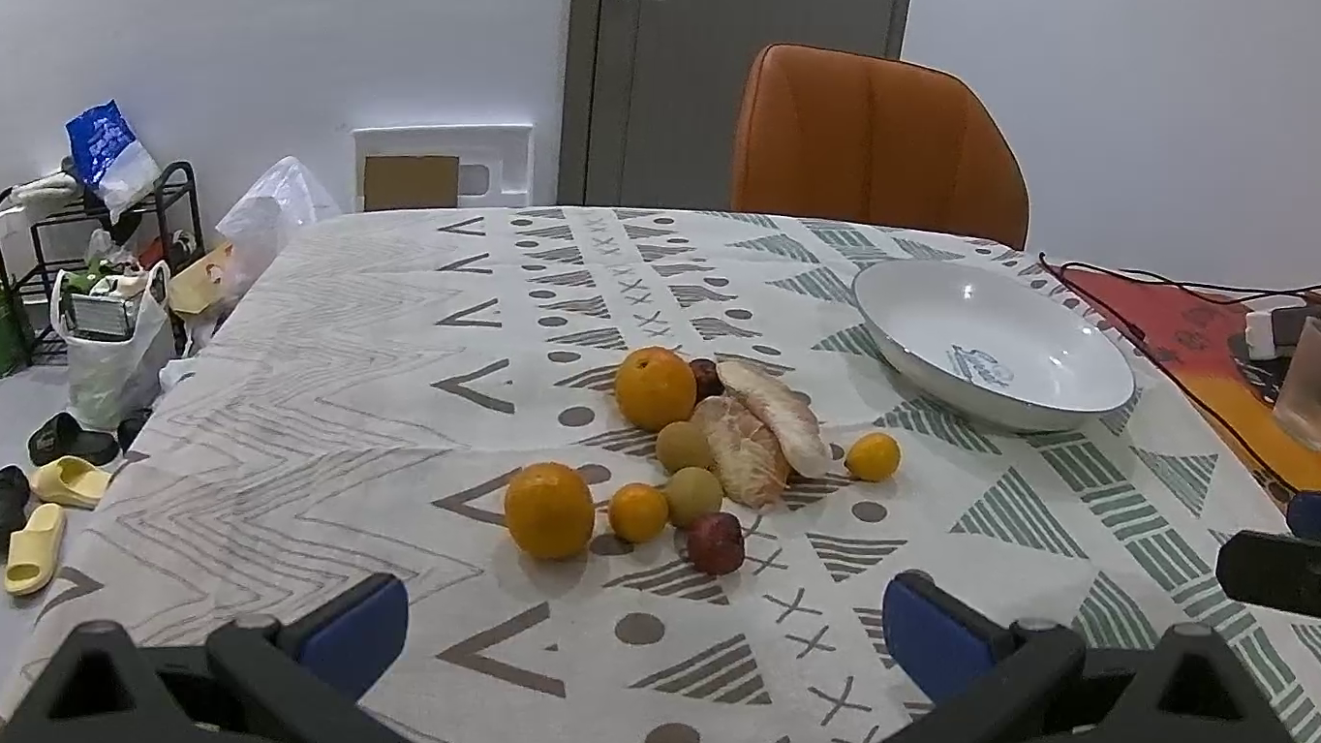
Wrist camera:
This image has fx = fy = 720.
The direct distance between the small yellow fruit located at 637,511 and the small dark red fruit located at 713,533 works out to 3.3 centimeters.
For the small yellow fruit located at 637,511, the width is 2.4 centimeters.
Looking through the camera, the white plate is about 48.9 centimeters away.
